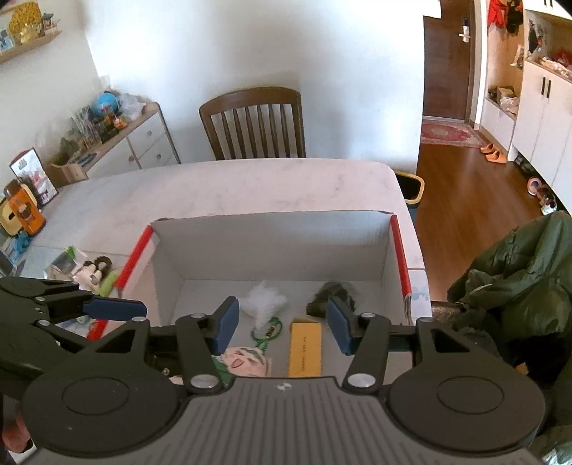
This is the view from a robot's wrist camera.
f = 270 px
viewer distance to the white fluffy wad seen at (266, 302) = 12 in
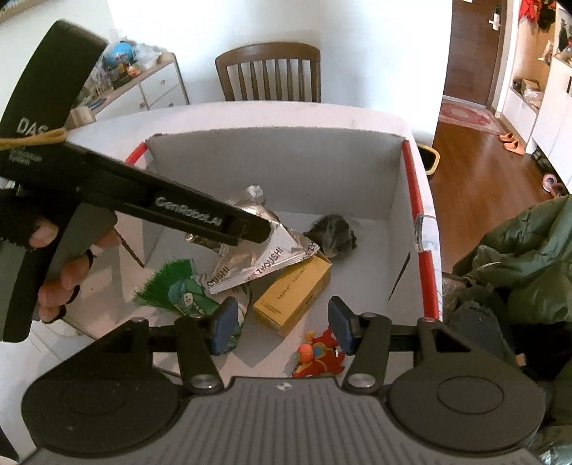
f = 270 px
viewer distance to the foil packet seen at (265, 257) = 9 in
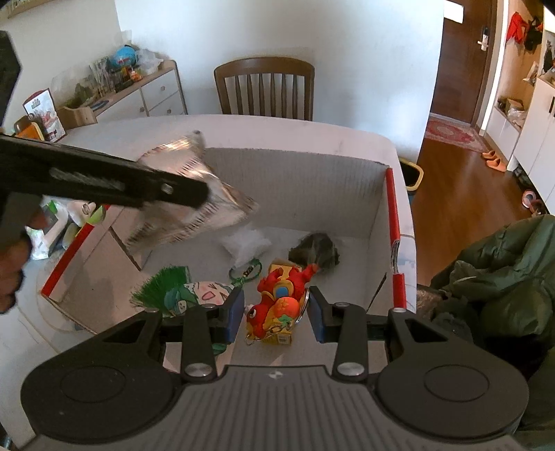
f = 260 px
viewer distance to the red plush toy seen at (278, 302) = 5 in
